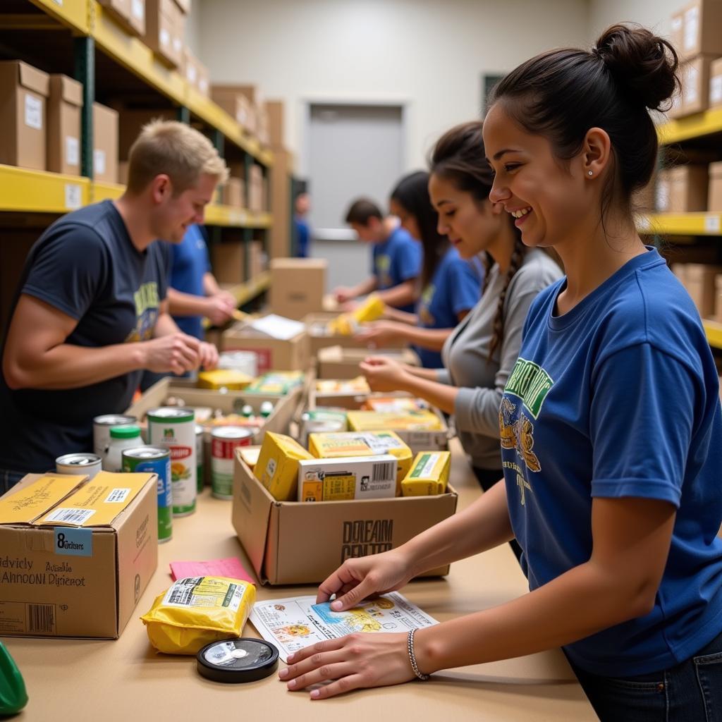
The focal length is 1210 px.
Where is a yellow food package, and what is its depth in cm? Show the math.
Location: (199, 613)
Endpoints: (148, 633), (254, 591)
Size in the image = sqrt((254 - 148)**2 + (633 - 591)**2) = 114 px
Physical size ~ 14.9 cm
Distance from the camera = focal length * physical size / size in the image = 1210 * 14.9 / 114 = 158.1 cm
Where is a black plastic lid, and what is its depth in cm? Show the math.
Location: (237, 660)
Endpoints: (198, 663), (277, 658)
Size in the image = sqrt((277 - 198)**2 + (663 - 658)**2) = 79 px
Physical size ~ 10.0 cm
Distance from the camera = focal length * physical size / size in the image = 1210 * 10.0 / 79 = 153.2 cm
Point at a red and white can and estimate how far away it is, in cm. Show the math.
Location: (226, 457)
Endpoints: (217, 497), (233, 426)
Size in the image = sqrt((233 - 217)**2 + (497 - 426)**2) = 73 px
Physical size ~ 13.0 cm
Distance from the camera = focal length * physical size / size in the image = 1210 * 13.0 / 73 = 215.5 cm
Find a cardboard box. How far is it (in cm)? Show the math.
Location: (329, 525)
Endpoints: (236, 530), (455, 510)
Size in the image = sqrt((455 - 236)**2 + (530 - 510)**2) = 220 px
Physical size ~ 32.5 cm
Distance from the camera = focal length * physical size / size in the image = 1210 * 32.5 / 220 = 178.8 cm
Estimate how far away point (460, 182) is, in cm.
236.8
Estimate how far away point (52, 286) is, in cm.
217.6
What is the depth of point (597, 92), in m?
1.509
